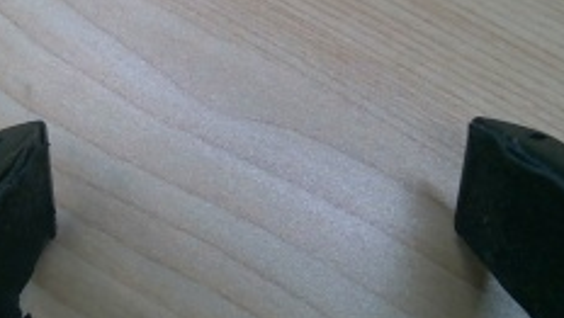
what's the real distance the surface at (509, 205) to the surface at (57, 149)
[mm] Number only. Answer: 84
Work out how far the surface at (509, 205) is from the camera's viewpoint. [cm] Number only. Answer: 8.4
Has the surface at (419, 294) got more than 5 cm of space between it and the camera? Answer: Yes.
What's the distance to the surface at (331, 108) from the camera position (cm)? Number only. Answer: 11.9
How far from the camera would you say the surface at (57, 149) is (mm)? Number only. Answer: 106
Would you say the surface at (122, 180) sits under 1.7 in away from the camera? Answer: No.
